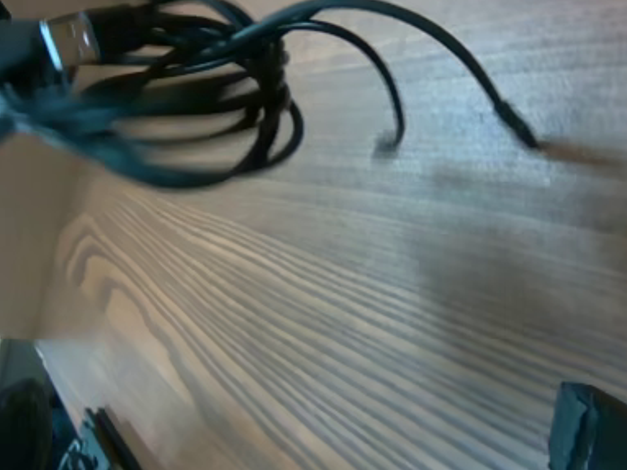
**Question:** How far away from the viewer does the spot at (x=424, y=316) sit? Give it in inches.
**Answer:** About 10.1 in

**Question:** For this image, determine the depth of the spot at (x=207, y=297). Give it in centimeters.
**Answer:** About 43.3 cm

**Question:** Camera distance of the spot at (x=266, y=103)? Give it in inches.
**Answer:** About 6.7 in

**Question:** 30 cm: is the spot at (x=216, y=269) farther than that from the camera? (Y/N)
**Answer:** Y

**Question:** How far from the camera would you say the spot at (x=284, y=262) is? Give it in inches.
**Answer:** About 14.1 in

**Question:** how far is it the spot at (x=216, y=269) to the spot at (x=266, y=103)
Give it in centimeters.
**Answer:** About 27.5 cm

